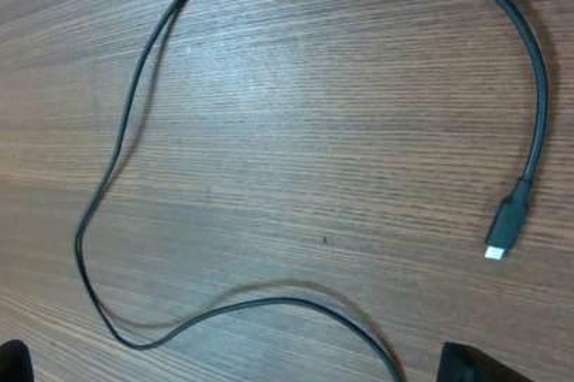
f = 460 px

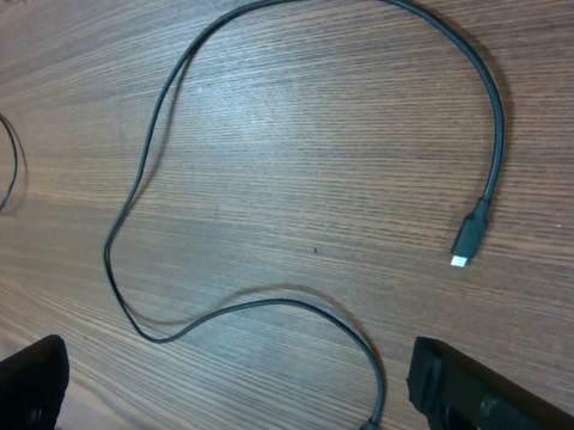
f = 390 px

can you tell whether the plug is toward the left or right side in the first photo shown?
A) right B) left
A) right
